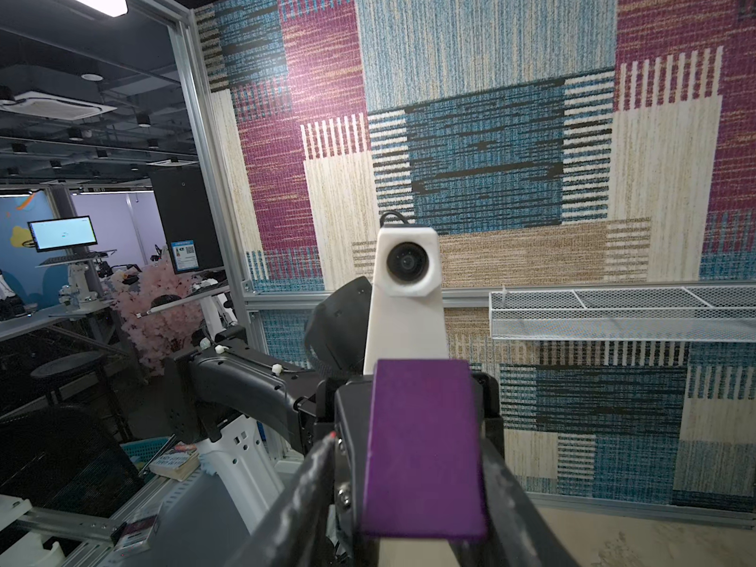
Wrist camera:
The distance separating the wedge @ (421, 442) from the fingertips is 1.5 cm.
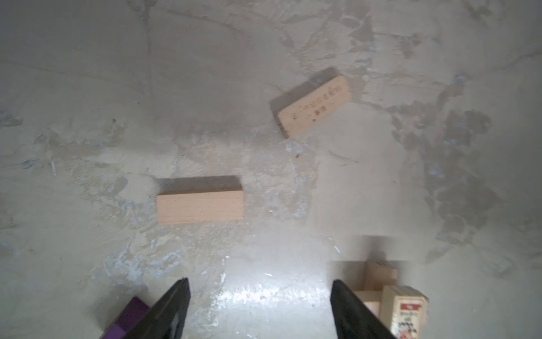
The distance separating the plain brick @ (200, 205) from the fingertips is 9.3 cm.
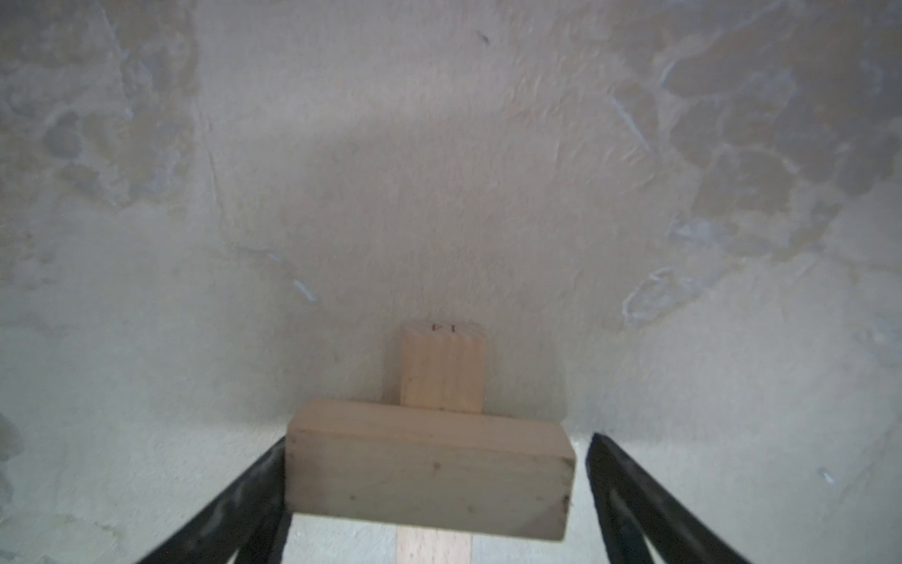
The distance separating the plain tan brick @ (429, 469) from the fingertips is 1.5 cm.
